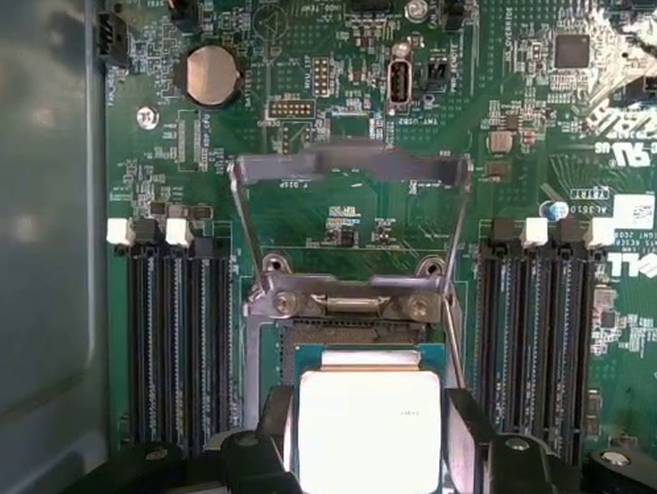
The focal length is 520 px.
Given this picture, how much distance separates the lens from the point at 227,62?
0.580 feet

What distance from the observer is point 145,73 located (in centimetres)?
18.5

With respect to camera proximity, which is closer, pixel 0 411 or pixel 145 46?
pixel 0 411

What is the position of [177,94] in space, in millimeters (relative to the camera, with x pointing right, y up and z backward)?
(-54, 54, -184)

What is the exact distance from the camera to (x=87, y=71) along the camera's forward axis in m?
0.179

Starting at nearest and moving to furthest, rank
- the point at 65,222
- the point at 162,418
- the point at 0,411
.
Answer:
the point at 0,411
the point at 65,222
the point at 162,418

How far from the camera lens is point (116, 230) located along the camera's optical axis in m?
0.170

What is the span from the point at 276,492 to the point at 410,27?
0.151 metres

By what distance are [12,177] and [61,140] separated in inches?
1.08

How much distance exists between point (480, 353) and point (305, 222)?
0.248 ft

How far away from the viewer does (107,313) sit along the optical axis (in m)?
0.189

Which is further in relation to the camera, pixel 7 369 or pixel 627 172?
pixel 627 172

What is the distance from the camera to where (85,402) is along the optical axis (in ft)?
0.595

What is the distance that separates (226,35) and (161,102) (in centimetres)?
3.3

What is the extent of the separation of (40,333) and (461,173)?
5.68 inches

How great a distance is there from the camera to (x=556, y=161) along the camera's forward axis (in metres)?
0.175

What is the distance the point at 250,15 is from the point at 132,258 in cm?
9.4

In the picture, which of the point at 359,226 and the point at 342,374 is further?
the point at 359,226

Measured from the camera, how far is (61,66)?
16.4 centimetres

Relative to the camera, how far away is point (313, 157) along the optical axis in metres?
0.180

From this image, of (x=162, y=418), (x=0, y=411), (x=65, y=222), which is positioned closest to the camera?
(x=0, y=411)

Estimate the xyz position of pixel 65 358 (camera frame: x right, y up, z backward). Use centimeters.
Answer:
(-8.7, -3.7, -16.9)

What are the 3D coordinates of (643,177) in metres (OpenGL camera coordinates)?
(0.105, 0.023, -0.173)
